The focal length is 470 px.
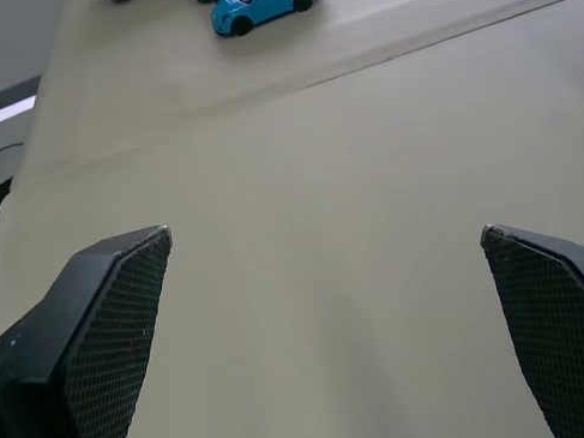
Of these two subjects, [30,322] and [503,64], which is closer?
[30,322]

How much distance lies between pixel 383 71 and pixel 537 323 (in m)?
0.27

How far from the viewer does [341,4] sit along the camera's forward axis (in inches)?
15.31

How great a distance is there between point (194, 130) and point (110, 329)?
0.935 ft

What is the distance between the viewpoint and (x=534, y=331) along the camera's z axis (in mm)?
83

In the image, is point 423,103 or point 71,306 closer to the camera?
point 71,306

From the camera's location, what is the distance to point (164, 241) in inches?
3.77

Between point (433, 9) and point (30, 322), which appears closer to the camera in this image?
point (30, 322)

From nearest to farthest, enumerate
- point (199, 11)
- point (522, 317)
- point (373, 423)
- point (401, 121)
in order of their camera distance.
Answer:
point (522, 317)
point (373, 423)
point (401, 121)
point (199, 11)

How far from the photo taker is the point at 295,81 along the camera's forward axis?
34.3 centimetres

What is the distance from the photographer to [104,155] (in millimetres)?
351

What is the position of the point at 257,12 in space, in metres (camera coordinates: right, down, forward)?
(-0.029, -0.174, 0.388)

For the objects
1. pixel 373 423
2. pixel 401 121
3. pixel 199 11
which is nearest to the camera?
pixel 373 423

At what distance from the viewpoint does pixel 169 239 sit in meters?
0.10

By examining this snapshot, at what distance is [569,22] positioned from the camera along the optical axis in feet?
0.99

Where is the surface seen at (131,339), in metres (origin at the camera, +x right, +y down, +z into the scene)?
(-0.026, 0.020, 0.078)

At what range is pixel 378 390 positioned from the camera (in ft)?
0.61

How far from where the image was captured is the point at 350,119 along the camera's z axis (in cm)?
30.2

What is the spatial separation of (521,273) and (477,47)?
26.9cm

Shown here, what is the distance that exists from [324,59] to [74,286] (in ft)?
1.03

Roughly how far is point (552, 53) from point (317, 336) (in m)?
0.23

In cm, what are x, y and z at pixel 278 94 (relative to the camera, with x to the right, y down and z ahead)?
(-1.0, -9.1, 33.8)
